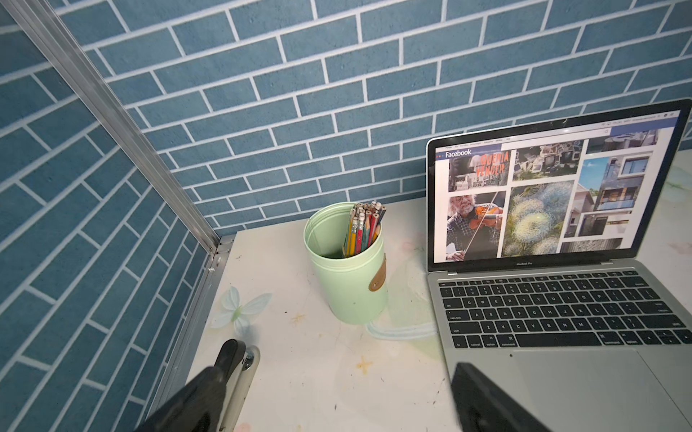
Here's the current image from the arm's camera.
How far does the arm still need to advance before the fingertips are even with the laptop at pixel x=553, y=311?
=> 195 mm
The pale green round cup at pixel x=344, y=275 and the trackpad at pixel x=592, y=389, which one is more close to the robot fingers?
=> The pale green round cup
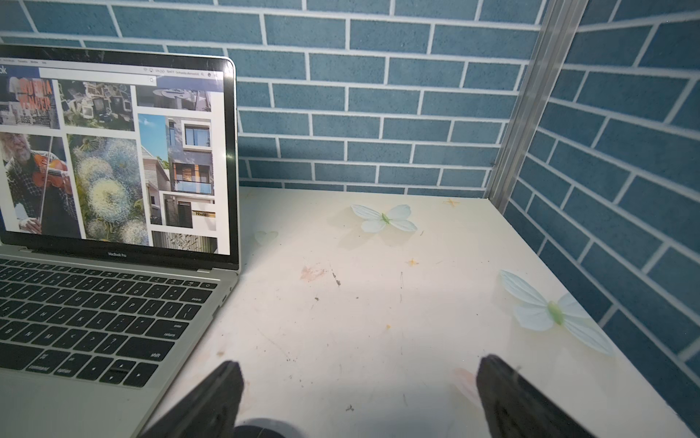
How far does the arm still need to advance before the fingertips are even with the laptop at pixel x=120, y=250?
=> 187 mm
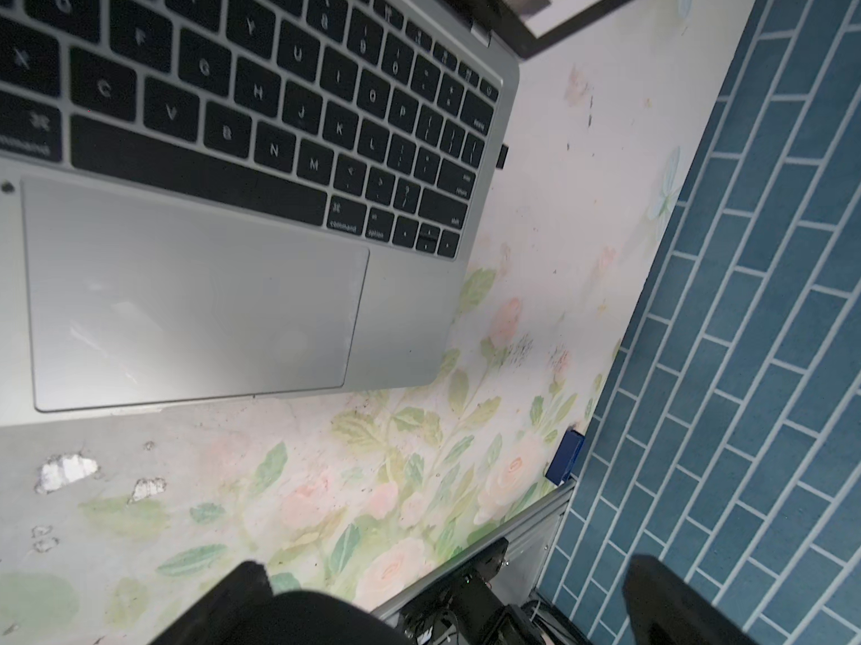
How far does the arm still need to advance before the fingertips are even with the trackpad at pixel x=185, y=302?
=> 98 mm
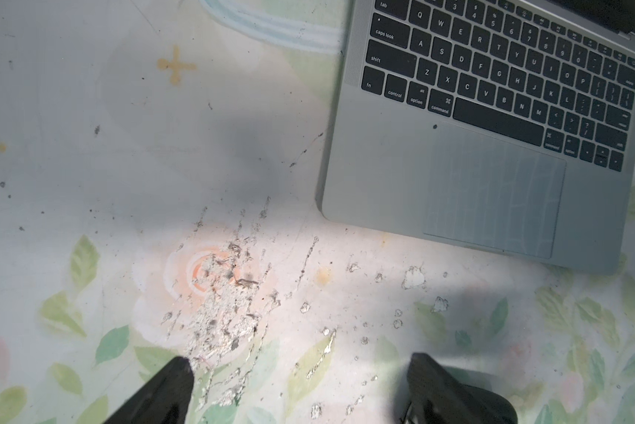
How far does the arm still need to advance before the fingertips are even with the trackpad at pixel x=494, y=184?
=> 138 mm
